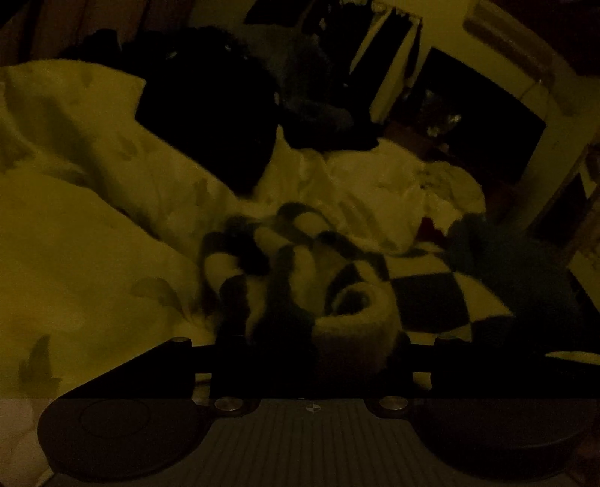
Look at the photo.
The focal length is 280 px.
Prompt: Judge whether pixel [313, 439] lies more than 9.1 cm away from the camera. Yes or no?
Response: no

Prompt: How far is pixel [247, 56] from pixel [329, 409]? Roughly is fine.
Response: They're about 59 cm apart.

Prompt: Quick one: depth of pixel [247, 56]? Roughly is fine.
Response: I'd say 44 cm.

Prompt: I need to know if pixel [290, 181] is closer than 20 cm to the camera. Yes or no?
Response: no

